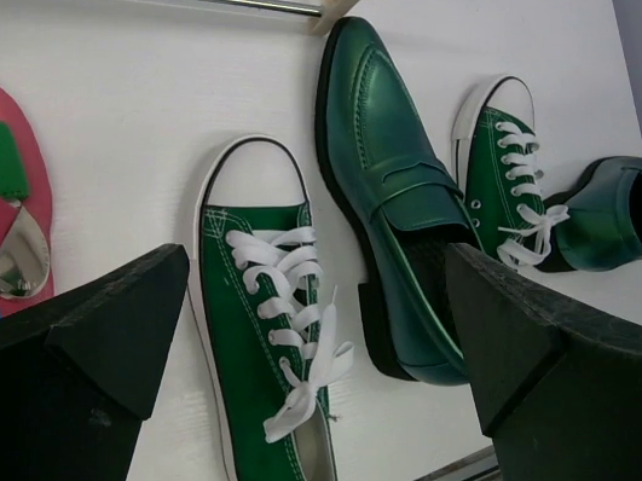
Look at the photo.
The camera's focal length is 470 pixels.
Operator: Let me know if the green canvas sneaker at pixel (275, 357) or the loafer at pixel (398, 197) is nearer to the fingertips.
Robot: The green canvas sneaker
